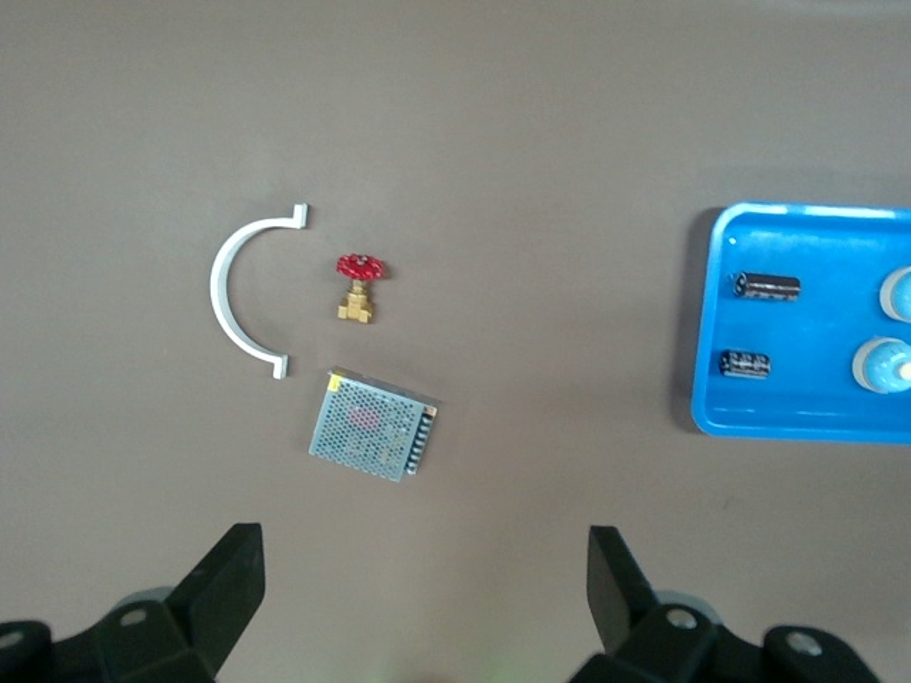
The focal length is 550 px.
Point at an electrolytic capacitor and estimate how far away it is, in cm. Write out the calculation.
Location: (750, 285)
Opposite edges: (735, 284), (799, 290)
Apparent size = √((799 - 735)² + (290 - 284)²) = 64 px
True size ≈ 6.8 cm
Depth = focal length · true size / apparent size = 550 · 6.8 / 64 = 58.4 cm
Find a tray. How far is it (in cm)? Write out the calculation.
Location: (843, 249)
Opposite edges: (800, 439), (809, 206)
Apparent size = √((809 - 800)² + (439 - 206)²) = 233 px
True size ≈ 26.3 cm
Depth = focal length · true size / apparent size = 550 · 26.3 / 233 = 62.1 cm
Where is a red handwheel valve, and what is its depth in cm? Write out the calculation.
Location: (359, 266)
Opposite edges: (351, 319), (362, 256)
Apparent size = √((362 - 351)² + (319 - 256)²) = 64 px
True size ≈ 7.2 cm
Depth = focal length · true size / apparent size = 550 · 7.2 / 64 = 61.9 cm
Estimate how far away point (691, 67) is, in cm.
59.8
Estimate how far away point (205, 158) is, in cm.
61.5
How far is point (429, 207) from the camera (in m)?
0.623
